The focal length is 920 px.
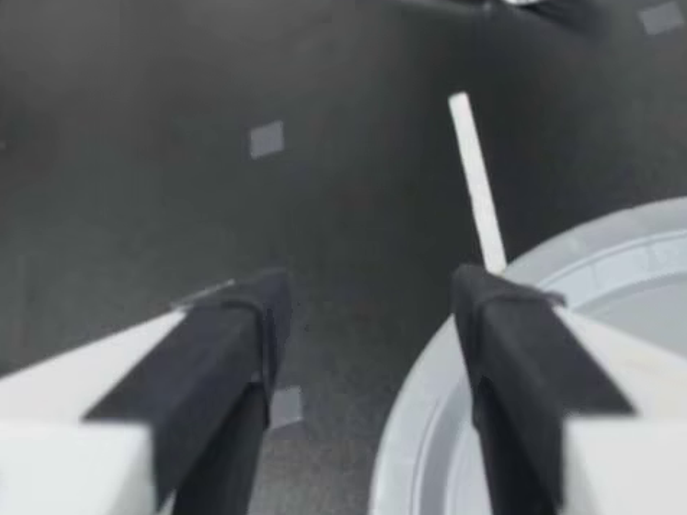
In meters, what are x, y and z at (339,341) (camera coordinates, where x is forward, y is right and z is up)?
(0.407, -0.002, -0.037)

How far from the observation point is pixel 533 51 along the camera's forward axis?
1.551ft

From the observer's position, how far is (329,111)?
49.4 centimetres

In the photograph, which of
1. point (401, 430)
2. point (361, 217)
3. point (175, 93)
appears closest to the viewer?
point (401, 430)

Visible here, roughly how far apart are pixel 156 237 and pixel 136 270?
21 millimetres

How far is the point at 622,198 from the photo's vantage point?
40.4cm

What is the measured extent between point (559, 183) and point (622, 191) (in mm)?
28

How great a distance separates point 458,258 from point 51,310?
21.2 centimetres

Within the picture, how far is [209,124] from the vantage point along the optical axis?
1.701 feet

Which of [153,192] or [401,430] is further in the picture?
[153,192]

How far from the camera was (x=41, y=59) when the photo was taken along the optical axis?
61.1 cm

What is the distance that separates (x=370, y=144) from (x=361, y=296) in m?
0.09

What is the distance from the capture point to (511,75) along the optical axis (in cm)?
46.7

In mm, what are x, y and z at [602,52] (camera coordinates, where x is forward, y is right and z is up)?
(457, 128, 101)

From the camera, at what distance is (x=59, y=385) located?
0.254 feet

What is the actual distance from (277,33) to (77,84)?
5.29 inches

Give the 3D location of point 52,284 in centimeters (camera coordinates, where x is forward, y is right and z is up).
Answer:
(48.4, -15.3, -1.4)

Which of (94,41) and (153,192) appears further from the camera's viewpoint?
(94,41)

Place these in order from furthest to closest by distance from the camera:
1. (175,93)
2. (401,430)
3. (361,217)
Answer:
(175,93)
(361,217)
(401,430)

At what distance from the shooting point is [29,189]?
21.12 inches

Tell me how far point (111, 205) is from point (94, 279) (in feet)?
0.16

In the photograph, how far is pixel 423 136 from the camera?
462mm

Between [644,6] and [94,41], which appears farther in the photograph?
[94,41]
